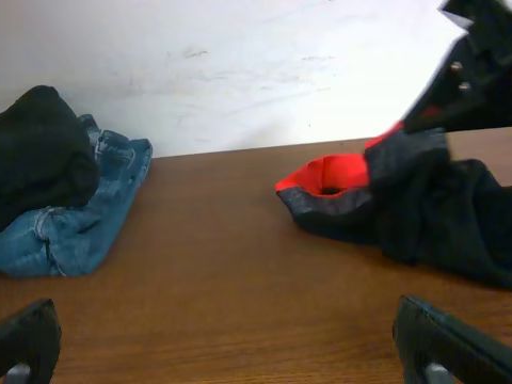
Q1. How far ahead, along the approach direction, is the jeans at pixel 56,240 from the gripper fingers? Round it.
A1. The approach-axis offset between the TCP and the jeans at pixel 56,240 is 21 cm.

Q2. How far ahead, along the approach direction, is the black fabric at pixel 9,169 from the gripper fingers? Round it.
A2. The approach-axis offset between the TCP and the black fabric at pixel 9,169 is 26 cm.

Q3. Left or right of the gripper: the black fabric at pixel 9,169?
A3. Relative to my fingers, the black fabric at pixel 9,169 is on my left.

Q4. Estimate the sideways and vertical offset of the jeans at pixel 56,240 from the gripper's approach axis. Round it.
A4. In the end effector's frame, pointing the fingers straight at the jeans at pixel 56,240 calls for a shift of 17 cm to the left and 12 cm down.

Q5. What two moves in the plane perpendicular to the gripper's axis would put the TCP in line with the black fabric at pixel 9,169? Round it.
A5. The alignment correction needed for the black fabric at pixel 9,169 in the gripper's own frame is 23 cm to the left and 6 cm down.

